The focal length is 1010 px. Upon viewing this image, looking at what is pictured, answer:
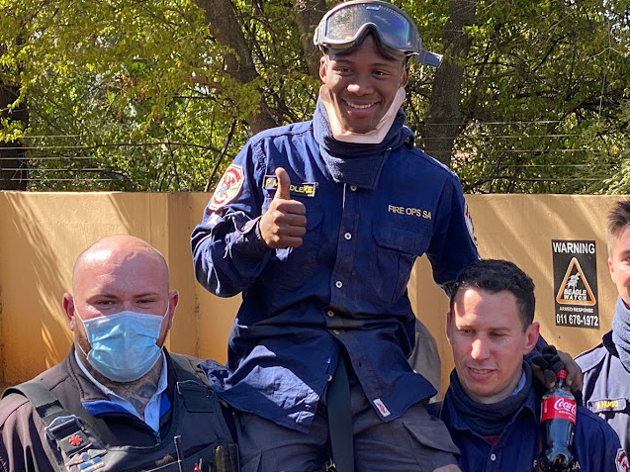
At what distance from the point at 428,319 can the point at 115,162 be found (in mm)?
6597

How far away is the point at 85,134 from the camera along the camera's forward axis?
13.8 m

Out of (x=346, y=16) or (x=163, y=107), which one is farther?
(x=163, y=107)

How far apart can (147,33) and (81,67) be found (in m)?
0.96

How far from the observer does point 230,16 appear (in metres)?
10.8

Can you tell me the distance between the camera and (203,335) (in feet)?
31.2

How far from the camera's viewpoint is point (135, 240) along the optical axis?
3.13m

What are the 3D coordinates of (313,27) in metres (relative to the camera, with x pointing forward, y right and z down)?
(9.94, -0.02, -2.05)

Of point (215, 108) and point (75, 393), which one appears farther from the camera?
point (215, 108)

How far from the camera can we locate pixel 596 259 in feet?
23.9

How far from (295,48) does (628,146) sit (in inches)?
168

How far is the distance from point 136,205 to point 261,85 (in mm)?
1807

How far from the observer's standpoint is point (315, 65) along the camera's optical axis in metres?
10.2

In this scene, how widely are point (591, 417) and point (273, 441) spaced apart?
0.97 meters

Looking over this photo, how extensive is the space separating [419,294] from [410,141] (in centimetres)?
478

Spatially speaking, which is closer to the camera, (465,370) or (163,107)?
(465,370)

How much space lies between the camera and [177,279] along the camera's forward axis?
9.31 metres

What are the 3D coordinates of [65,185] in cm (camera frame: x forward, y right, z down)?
(1387, -339, -69)

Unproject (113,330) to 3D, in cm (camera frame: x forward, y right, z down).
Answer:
(297, -59, 27)

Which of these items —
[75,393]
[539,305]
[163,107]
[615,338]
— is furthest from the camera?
[163,107]

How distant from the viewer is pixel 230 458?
9.70 ft

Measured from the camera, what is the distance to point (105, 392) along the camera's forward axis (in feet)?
9.78

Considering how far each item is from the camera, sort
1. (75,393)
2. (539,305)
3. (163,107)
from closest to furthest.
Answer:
(75,393), (539,305), (163,107)
